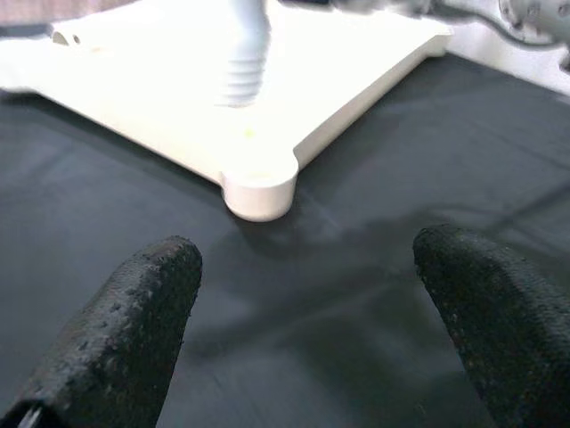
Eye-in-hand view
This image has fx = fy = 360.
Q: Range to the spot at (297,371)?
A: About 17.0 centimetres.
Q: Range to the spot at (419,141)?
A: About 35.0 centimetres.
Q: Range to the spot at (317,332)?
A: About 18.8 centimetres.
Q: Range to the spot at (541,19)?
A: About 24.2 centimetres.
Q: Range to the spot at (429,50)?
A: About 48.2 centimetres.
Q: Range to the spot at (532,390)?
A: About 6.2 centimetres.
